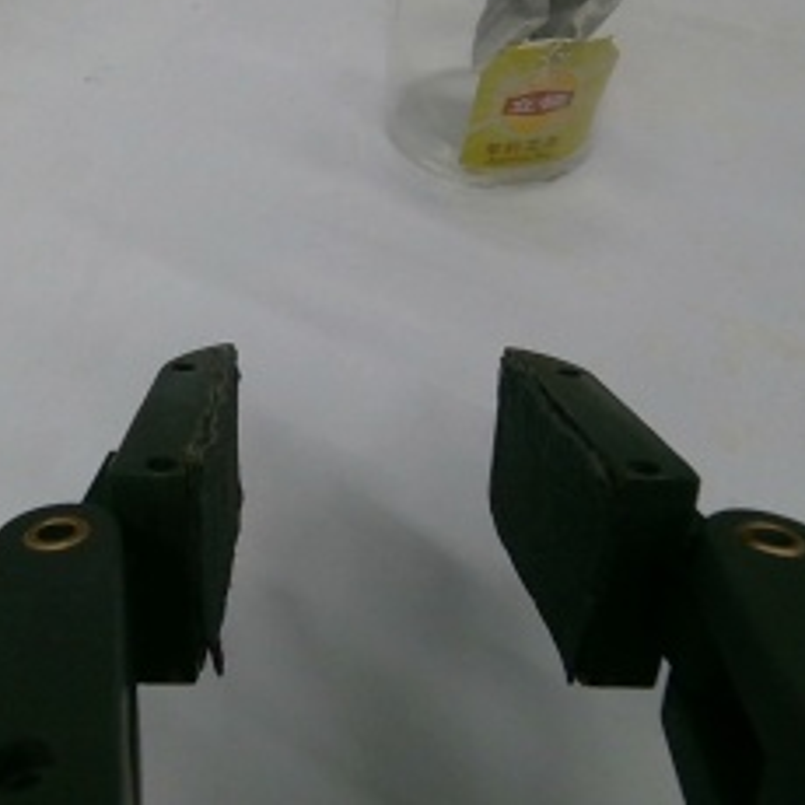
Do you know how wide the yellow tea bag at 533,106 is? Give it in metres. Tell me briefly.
Width-wise, the yellow tea bag at 533,106 comes in at 0.026 m.
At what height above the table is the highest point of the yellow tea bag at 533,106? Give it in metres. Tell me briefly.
The top of the yellow tea bag at 533,106 is 0.031 m above the table.
